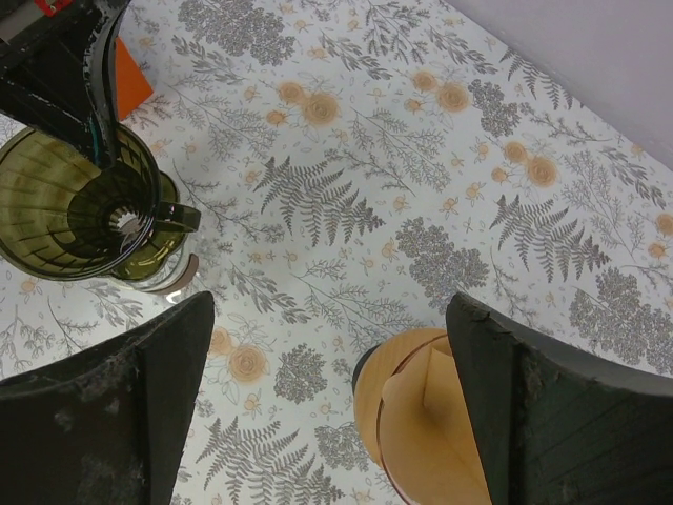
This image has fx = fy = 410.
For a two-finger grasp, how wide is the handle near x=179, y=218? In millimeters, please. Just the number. 18
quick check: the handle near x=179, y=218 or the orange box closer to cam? handle
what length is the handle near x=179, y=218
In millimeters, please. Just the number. 28
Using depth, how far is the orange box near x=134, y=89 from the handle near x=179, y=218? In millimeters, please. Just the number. 291
